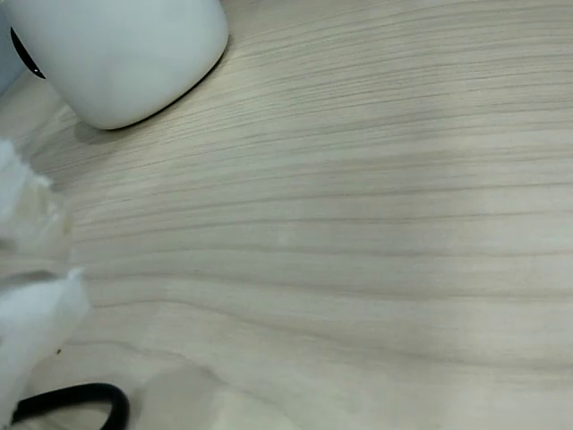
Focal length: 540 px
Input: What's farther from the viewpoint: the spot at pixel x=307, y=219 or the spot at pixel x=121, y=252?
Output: the spot at pixel x=121, y=252
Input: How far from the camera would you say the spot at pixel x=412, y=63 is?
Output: roughly 6.0 inches
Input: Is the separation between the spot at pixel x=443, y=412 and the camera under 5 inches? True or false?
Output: true
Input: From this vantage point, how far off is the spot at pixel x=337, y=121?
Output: roughly 5.8 inches
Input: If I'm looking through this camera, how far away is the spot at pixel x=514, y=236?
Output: roughly 3.8 inches
